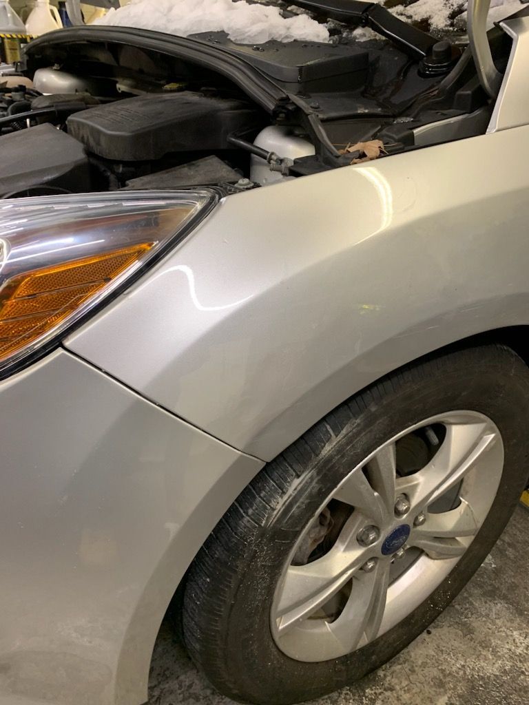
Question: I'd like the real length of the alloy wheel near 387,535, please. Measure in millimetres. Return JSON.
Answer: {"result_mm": 460}

